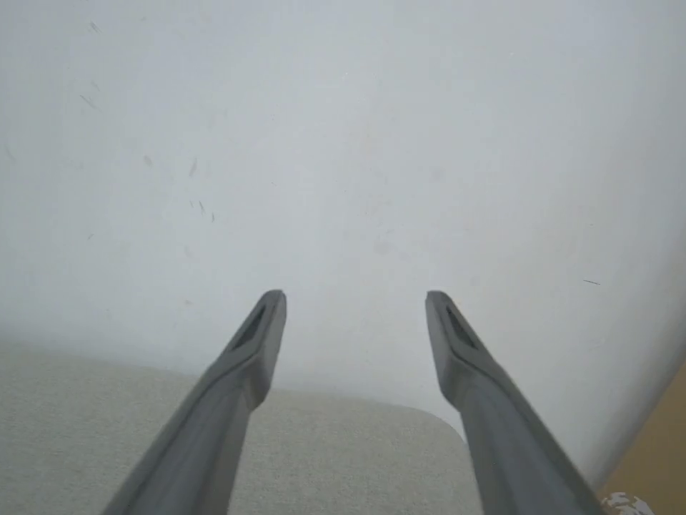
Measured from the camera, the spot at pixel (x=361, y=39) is 48 centimetres away.
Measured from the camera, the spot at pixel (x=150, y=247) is 55 centimetres away.
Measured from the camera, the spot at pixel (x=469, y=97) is 50 centimetres away.
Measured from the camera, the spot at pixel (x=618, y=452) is 67 centimetres away.
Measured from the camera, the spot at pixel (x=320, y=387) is 62 centimetres away.
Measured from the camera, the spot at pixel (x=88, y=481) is 28 centimetres away.
